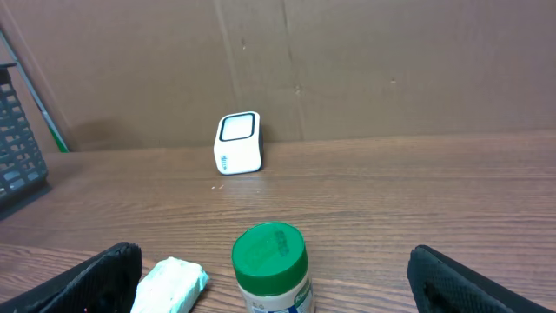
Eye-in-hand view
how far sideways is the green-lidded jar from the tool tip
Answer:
0.6 cm to the left
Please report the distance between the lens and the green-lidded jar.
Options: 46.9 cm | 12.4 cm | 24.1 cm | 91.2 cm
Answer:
24.1 cm
